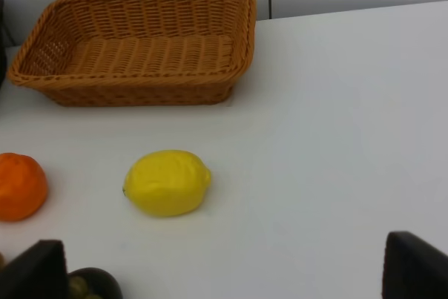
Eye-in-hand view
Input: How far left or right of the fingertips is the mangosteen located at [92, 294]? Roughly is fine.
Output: Left 10 centimetres.
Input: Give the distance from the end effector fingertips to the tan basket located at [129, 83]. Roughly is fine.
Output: 40 centimetres.
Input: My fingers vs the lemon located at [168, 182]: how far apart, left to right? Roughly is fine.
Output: Left 4 centimetres.
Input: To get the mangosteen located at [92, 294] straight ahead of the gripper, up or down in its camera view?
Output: Down.
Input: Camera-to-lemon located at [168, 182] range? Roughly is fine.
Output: 42 centimetres.
